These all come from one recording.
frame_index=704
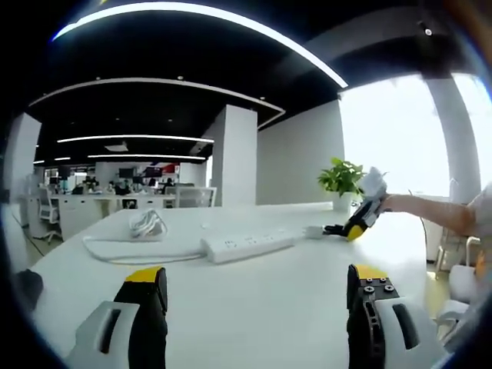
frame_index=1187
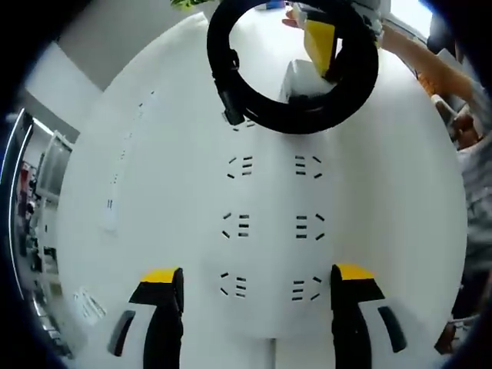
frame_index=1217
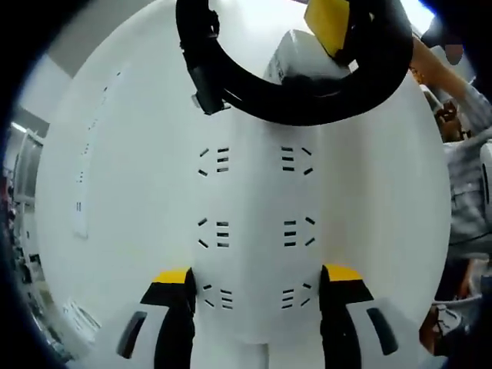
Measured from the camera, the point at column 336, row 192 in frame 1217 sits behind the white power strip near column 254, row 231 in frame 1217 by 4.0 cm.
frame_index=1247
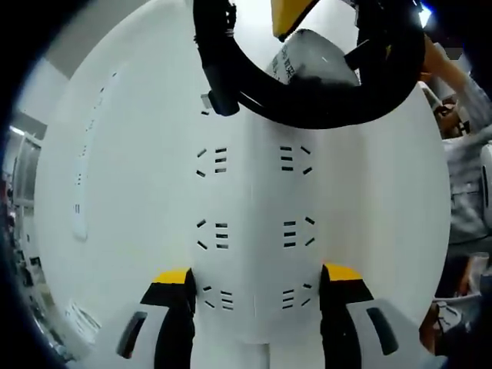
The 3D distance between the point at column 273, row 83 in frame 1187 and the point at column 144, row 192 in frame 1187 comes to 22.1 cm.
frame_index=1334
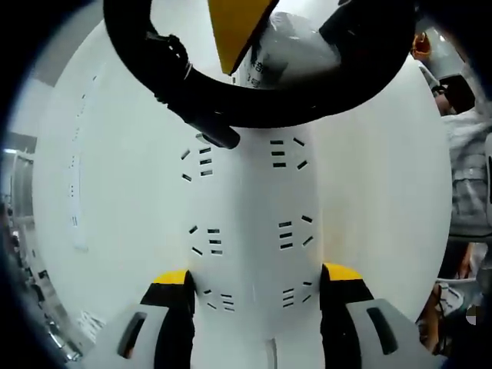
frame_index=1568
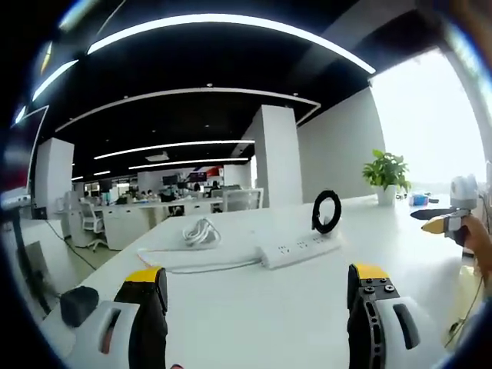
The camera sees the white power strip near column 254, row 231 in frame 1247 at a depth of 8.9 cm.
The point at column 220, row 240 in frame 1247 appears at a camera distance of 9.0 cm.
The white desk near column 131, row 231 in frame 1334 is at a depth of 12.1 cm.
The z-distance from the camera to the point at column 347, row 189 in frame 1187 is 13.3 cm.
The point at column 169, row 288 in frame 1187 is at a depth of 7.1 cm.
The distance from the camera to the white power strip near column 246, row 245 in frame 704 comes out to 29.6 cm.
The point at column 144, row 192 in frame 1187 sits 17.4 cm from the camera.
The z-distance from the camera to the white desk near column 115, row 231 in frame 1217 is 12.6 cm.
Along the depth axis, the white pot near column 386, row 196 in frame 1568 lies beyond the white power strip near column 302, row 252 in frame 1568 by 44.8 cm.
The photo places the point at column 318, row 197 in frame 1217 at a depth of 9.3 cm.
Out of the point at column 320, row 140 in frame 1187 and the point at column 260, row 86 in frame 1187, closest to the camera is the point at column 320, row 140 in frame 1187.
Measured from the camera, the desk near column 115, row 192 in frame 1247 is 12.5 cm away.
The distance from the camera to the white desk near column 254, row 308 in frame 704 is 14.4 cm.
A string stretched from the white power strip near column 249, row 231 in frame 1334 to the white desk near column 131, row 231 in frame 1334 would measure 12.2 cm.
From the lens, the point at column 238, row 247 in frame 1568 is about 40.8 cm away.
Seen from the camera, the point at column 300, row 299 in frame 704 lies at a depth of 15.5 cm.
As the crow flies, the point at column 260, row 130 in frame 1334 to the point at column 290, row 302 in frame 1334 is 10.3 cm.
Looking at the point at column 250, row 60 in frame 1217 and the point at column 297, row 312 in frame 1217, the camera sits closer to the point at column 297, row 312 in frame 1217.
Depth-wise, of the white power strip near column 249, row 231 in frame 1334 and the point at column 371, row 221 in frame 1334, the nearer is the white power strip near column 249, row 231 in frame 1334.
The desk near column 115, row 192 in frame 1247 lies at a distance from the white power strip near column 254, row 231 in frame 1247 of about 15.0 cm.
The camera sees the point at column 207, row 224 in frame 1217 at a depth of 9.0 cm.
